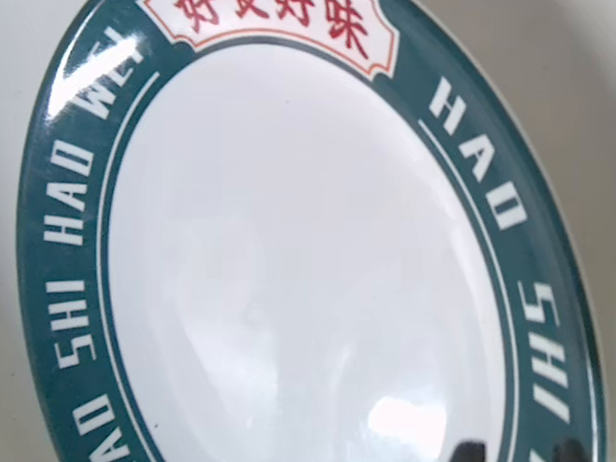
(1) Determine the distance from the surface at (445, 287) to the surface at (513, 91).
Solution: approximately 4.4 cm
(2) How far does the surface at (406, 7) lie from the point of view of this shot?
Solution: approximately 11.4 cm
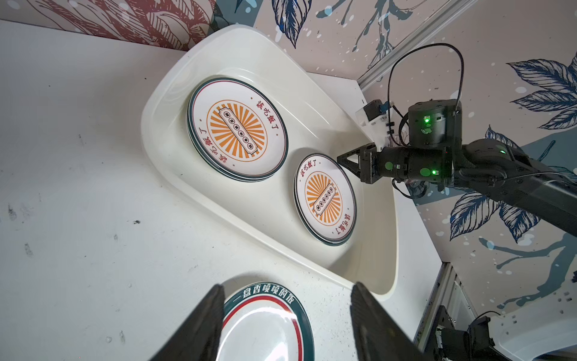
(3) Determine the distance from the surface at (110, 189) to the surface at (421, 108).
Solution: approximately 44.3 cm
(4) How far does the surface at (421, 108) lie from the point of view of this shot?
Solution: approximately 32.0 cm
